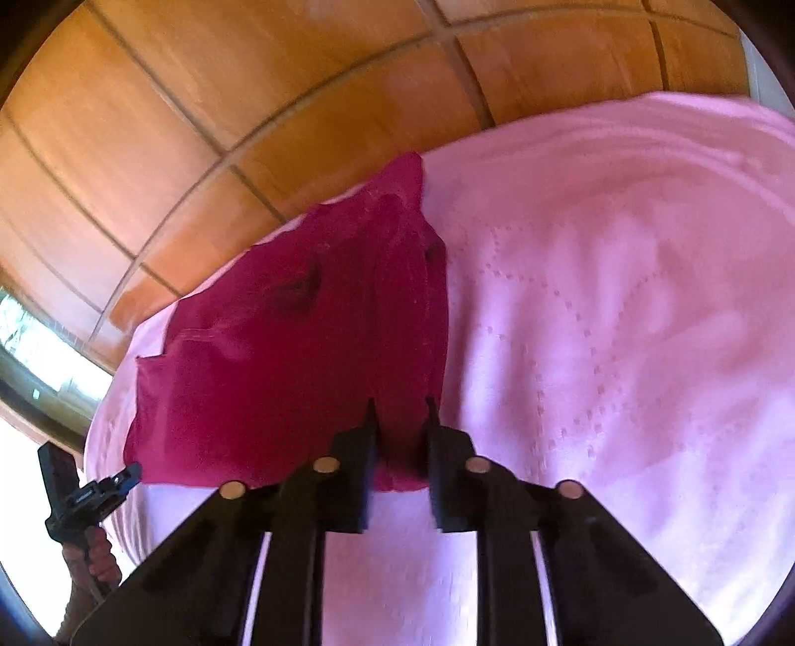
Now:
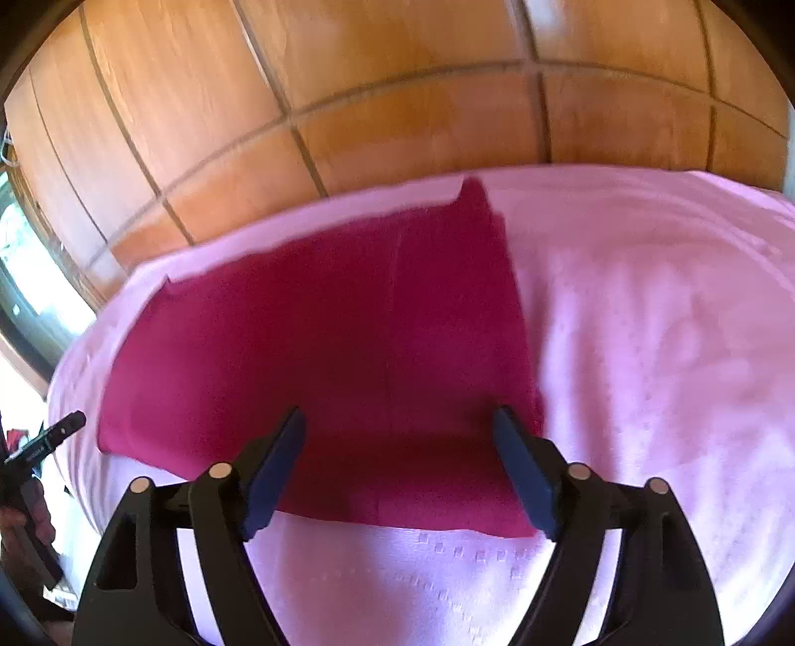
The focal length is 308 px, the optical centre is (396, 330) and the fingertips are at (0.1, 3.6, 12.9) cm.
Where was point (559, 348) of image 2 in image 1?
[486, 355]
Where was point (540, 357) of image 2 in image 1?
[464, 370]
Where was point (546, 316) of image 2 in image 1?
[474, 319]
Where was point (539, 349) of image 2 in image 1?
[463, 361]
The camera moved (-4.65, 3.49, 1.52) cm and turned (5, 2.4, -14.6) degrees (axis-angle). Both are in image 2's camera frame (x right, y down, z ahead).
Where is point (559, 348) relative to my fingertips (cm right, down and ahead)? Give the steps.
In image 1: (486, 355)
Lens distortion: too large to triangulate
Depth by eye: about 13.4 cm
Right of the camera: about 7.9 cm
Down from the camera: about 0.9 cm
Offset = (right, down, depth) - fingertips = (7.9, 0.9, 13.4) - (0.1, 3.6, 12.9) = (7.8, -2.7, 0.5) cm
If I closed now, would that point be between the fingertips? no
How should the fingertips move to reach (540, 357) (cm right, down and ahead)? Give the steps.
In image 1: (464, 370)
Lens distortion: too large to triangulate
Depth by eye: about 13.6 cm
Right of the camera: about 6.9 cm
Down from the camera: about 1.3 cm
Offset = (right, down, depth) - fingertips = (6.9, 1.3, 13.6) - (0.1, 3.6, 12.9) = (6.8, -2.3, 0.7) cm
If I closed now, would that point be between the fingertips? no
